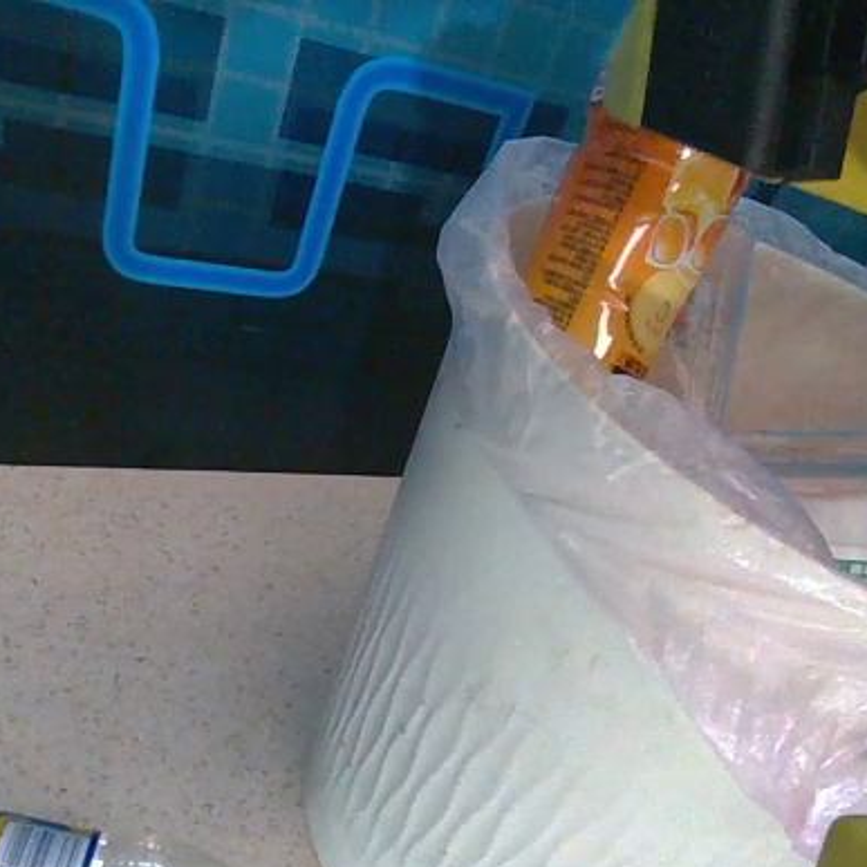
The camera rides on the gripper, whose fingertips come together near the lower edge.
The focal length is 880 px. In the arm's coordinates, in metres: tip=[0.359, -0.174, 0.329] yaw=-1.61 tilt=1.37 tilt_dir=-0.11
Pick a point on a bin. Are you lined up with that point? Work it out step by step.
Bin: at (552, 762)
Where the gripper would land if it went straight down: below the picture
Error right in the picture ≈ 0.099 m
Error up in the picture ≈ 0.122 m
Picture right, in the arm's axes = (cos(yaw), sin(yaw)) = (cos(-1.61), sin(-1.61)) = (-0.039, -0.999)
Picture up, in the arm's axes = (-sin(yaw), cos(yaw)) = (0.999, -0.039)
Move = error right × picture right + error up × picture up = 0.099 × (-0.039, -0.999) + 0.122 × (0.999, -0.039) = (0.118, -0.104) m
Target = tip + move = (0.359, -0.174) + (0.118, -0.104) = (0.477, -0.278) m
Length of the move = √(0.118² + (-0.104)²) = 0.157 m
Lined up (within 0.02 m)? 0.157 ≥ 0.02, so no
